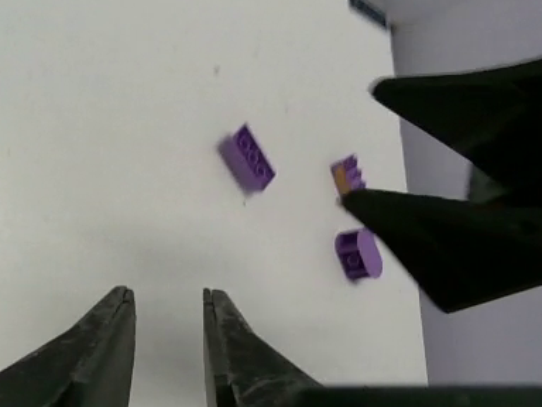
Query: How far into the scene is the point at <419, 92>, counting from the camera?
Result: 32.2 centimeters
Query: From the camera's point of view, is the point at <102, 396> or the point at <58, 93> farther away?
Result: the point at <58, 93>
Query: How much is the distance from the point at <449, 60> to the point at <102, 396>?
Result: 89.7 centimeters
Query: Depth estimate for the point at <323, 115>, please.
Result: 71.5 centimeters
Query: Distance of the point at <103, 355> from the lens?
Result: 9.7 centimeters
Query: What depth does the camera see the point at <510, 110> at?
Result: 31.6 centimeters
